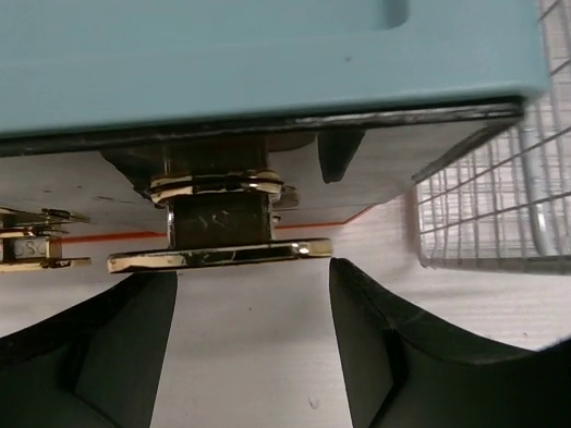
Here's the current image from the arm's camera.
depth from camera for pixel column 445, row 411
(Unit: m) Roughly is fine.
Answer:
~0.06m
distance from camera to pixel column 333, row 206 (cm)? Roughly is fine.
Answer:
~12cm
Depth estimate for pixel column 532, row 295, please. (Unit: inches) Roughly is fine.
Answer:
~7in
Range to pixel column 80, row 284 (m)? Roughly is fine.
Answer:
~0.19m
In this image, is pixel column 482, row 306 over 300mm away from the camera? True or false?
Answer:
false
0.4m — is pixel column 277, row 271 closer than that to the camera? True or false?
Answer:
true
